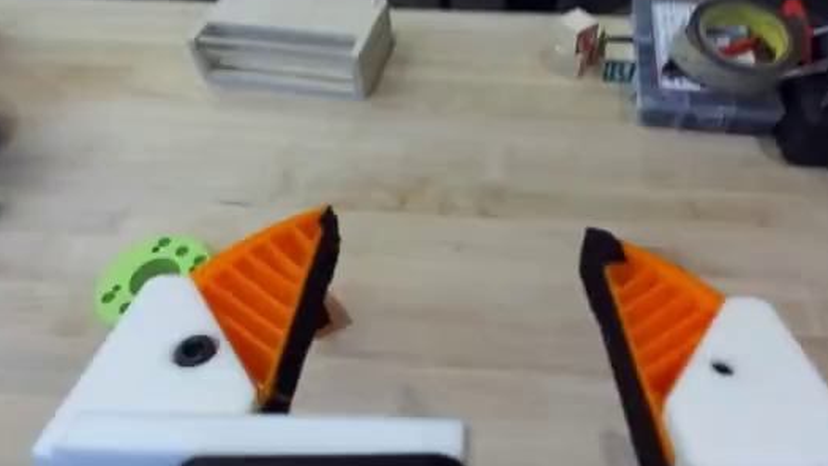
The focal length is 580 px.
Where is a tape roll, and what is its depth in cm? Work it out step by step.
Position in the image: (729, 75)
Edges: (693, 14), (780, 76)
Apparent size = sqrt((780 - 693)^2 + (76 - 14)^2) = 107 px
Actual size: about 9.9 cm
Depth = focal length * actual size / apparent size = 580 * 9.9 / 107 = 53.7 cm
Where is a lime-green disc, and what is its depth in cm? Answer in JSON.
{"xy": [168, 255], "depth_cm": 45.9}
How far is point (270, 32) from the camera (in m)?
0.596
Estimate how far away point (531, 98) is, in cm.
59.6
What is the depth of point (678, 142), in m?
0.550
